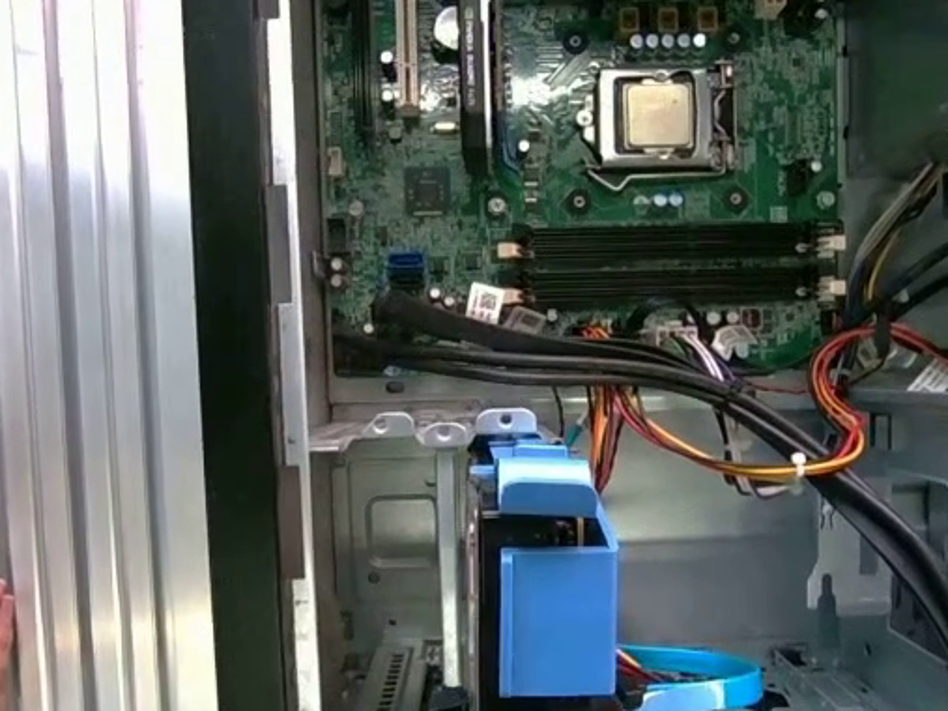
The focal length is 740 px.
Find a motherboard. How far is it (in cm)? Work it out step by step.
Pixel: (569, 146)
Edges: (322, 166), (838, 166)
Size in the image = 838 - 322 = 516 px
Actual size: about 24.5 cm
Depth = focal length * actual size / size in the image = 740 * 24.5 / 516 = 35.1 cm
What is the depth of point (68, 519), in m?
0.370
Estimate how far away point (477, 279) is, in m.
0.347
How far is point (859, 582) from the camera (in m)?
0.319
